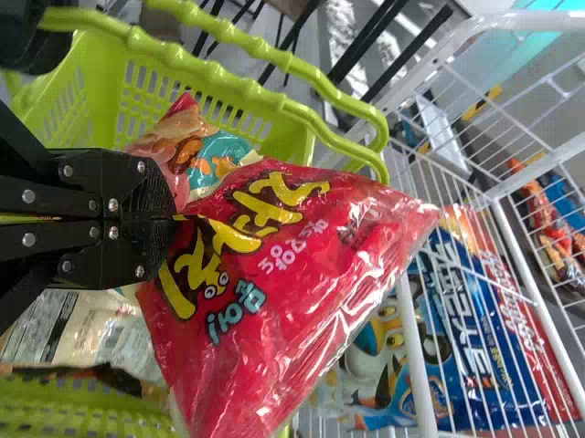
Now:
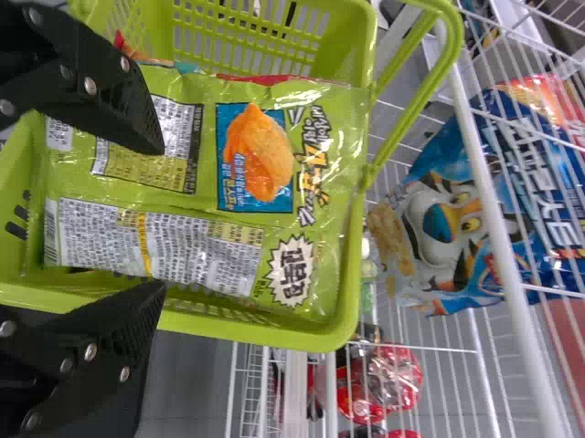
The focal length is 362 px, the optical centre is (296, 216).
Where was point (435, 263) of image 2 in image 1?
[359, 375]
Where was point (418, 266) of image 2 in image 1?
[342, 377]
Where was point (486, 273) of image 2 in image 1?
[407, 393]
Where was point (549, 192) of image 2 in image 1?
[463, 317]
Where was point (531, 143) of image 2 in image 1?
[450, 268]
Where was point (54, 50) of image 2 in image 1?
on the gripper
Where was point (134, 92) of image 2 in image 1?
moved
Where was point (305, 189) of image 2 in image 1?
moved
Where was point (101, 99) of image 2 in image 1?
moved
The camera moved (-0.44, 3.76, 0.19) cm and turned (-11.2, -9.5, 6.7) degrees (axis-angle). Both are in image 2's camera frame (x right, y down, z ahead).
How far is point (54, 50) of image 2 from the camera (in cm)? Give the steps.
In image 1: it moves with the camera, so can't triangulate
Estimated depth ≈ 9.7 cm
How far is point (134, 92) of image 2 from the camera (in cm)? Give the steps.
In image 1: it moved, so can't triangulate
Estimated depth ≈ 13.2 cm
